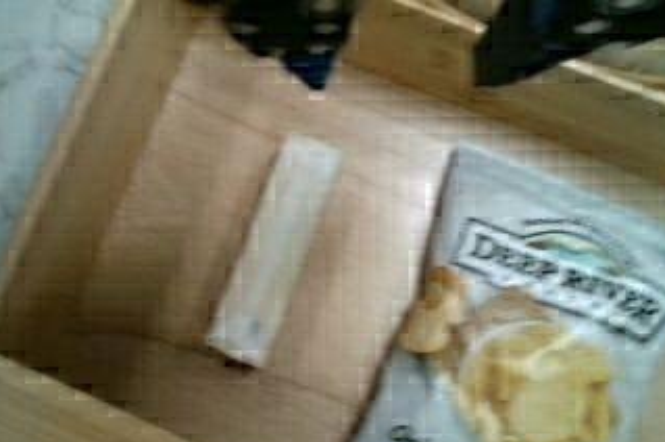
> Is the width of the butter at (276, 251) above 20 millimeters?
Yes
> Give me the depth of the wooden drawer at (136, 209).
358 millimeters
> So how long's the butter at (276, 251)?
117 millimeters
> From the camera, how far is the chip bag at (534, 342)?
296 millimeters
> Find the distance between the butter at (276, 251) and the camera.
319 millimeters
